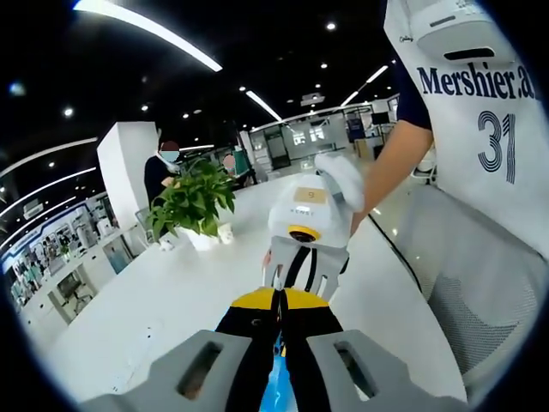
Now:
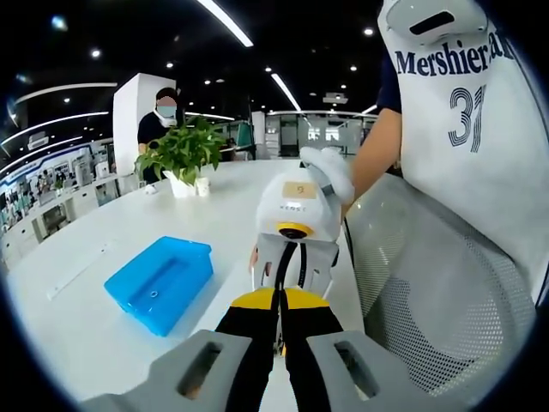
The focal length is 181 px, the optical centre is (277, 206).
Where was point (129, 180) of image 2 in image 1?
[135, 233]
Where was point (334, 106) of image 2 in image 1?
[313, 106]
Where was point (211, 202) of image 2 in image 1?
[240, 247]
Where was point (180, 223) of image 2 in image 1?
[222, 284]
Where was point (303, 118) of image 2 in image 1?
[285, 126]
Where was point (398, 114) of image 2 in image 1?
[422, 129]
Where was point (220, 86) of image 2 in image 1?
[200, 117]
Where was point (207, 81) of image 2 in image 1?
[185, 115]
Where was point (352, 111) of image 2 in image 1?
[331, 106]
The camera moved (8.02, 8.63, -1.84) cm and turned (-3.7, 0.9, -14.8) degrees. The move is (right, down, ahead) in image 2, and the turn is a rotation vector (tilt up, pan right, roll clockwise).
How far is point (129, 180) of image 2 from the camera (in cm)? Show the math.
Match in image 1: (135, 233)
Lens distortion: too large to triangulate
Depth by eye ≈ 226.7 cm
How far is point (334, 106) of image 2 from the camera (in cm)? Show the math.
Match in image 1: (313, 106)
Lens distortion: too large to triangulate
Depth by eye ≈ 461.5 cm
